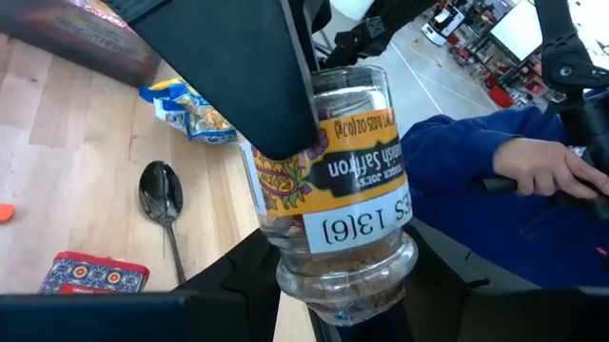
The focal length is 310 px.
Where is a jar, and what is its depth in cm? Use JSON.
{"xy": [330, 193], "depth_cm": 6.4}
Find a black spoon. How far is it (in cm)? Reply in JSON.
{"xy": [162, 200], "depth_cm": 32.1}
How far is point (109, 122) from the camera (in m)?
0.365
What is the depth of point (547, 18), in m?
0.486
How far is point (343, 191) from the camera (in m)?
0.064
